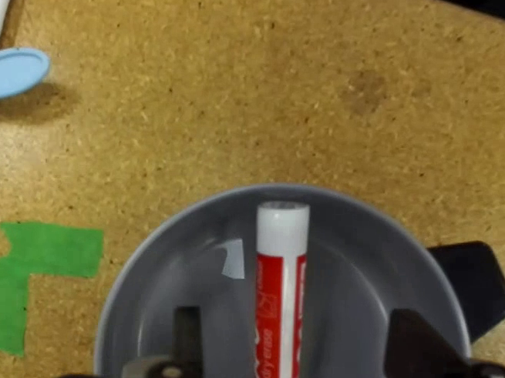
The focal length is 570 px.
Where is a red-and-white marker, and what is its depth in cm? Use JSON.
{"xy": [281, 324], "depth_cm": 19.0}
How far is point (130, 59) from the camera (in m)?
0.247
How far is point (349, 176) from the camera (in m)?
0.242
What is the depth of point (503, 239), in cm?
23.9
